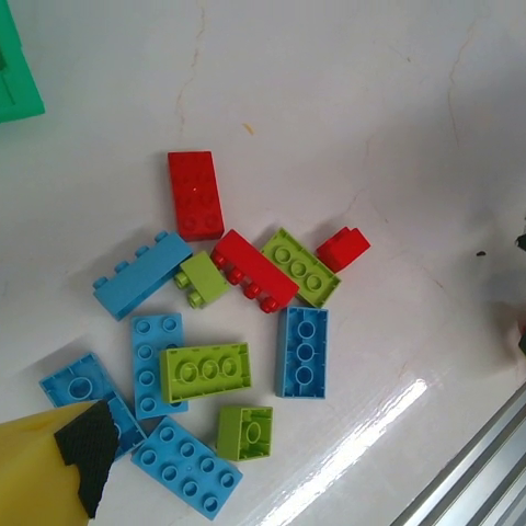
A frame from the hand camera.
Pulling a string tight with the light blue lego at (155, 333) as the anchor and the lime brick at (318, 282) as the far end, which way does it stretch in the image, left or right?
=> Right.
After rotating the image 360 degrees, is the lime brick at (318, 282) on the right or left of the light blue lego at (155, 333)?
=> Right.
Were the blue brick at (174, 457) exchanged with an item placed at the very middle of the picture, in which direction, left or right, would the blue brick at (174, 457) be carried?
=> Right.
